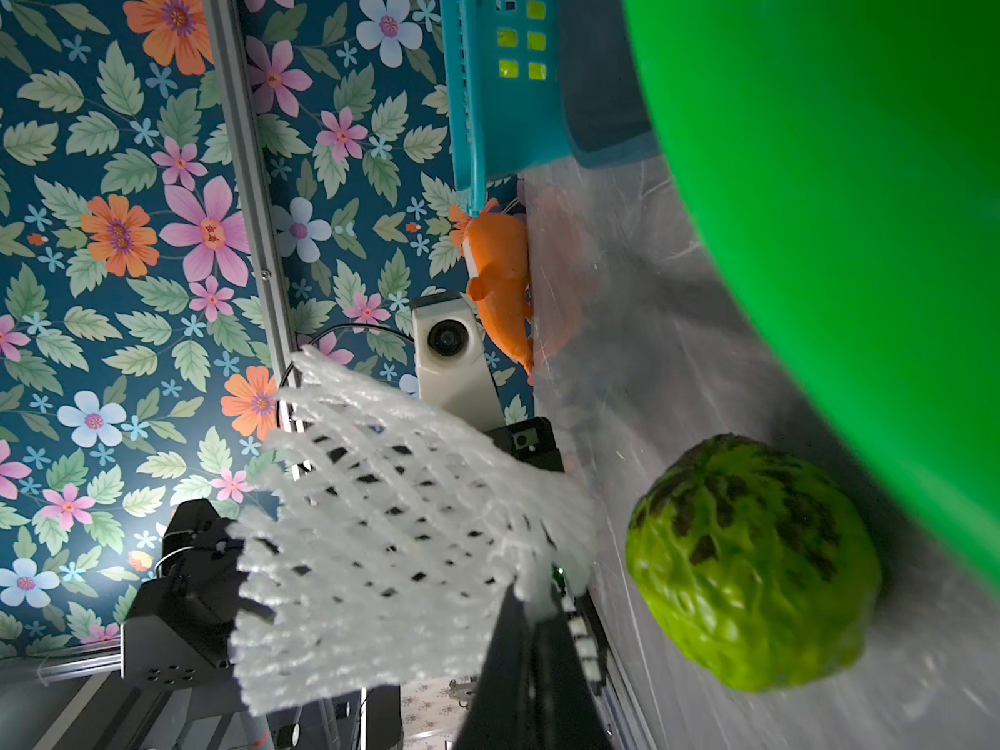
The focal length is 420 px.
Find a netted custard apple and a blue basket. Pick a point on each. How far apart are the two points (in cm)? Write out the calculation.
Netted custard apple: pixel (753, 566), depth ≈ 11.0 cm
Blue basket: pixel (499, 35), depth ≈ 17.1 cm
Difference across the image ≈ 18.9 cm
Depth difference = 17.1 - 11.0 = 6.1 cm
Distance = √(difference across the image² + depth difference²) = √(18.9² + 6.1²) = 19.9 cm
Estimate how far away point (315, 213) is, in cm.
64.0
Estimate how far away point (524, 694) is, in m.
0.068
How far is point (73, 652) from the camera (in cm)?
74.8
